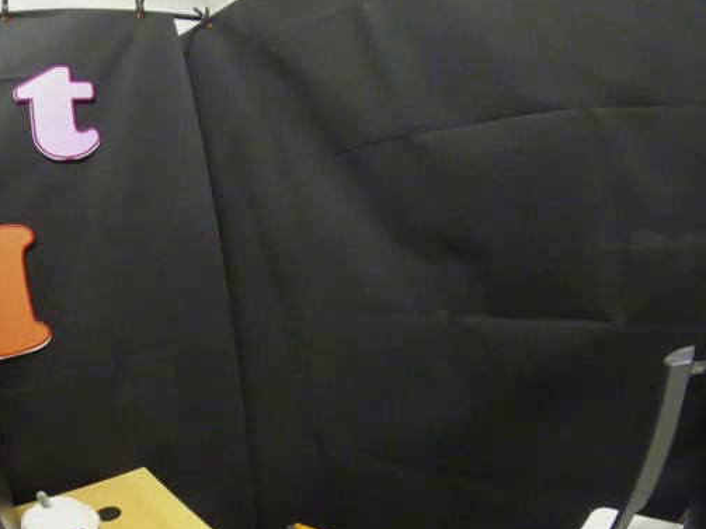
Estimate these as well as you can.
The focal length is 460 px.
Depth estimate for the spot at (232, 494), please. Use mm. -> 329 mm
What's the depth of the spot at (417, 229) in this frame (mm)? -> 259 mm
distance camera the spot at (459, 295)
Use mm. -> 247 mm
